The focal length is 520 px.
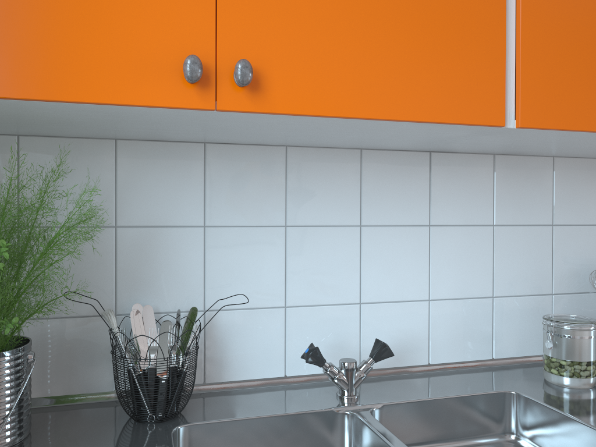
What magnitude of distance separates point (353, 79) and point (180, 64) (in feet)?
0.91

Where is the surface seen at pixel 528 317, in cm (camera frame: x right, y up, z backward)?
(65, -26, -137)

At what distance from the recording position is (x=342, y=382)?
108 centimetres

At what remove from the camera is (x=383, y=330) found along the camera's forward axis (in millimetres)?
1255

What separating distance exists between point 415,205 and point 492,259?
0.86 ft

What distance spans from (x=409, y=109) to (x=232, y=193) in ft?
1.48

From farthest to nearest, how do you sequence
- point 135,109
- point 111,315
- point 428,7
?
point 111,315, point 428,7, point 135,109

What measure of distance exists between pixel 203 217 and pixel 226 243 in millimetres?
76

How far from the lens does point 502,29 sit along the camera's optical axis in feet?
3.01

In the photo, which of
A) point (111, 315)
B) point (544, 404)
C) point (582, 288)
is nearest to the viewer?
point (111, 315)

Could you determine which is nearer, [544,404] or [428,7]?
[428,7]

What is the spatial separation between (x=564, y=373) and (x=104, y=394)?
1.02 metres

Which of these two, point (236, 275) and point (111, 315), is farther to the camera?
point (236, 275)

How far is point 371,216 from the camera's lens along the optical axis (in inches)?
49.0

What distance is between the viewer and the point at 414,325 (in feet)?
4.19

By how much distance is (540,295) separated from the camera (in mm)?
1381

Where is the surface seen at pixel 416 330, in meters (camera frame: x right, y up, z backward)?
(0.33, -0.28, -1.28)

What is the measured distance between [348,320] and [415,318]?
0.59ft

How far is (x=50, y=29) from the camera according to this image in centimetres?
72

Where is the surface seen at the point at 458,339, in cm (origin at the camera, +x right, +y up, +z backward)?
(45, -31, -131)

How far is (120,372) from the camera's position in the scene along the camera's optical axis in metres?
1.02

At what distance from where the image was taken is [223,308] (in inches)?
45.3
